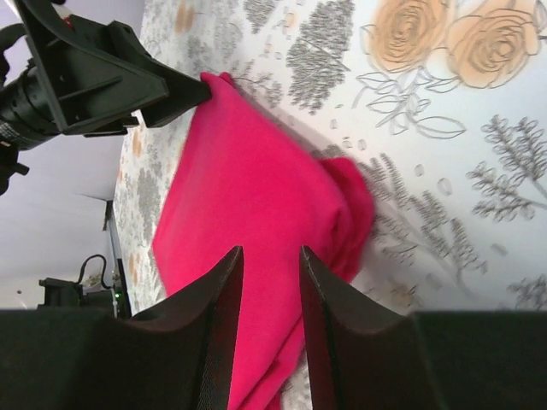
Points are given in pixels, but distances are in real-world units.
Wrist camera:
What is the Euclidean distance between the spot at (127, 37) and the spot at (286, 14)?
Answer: 169 millimeters
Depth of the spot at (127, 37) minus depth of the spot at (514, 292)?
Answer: 199 millimeters
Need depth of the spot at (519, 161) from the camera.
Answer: 108 millimeters
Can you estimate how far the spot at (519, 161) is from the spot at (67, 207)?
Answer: 879 millimeters
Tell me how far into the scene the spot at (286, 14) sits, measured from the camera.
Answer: 221 millimeters
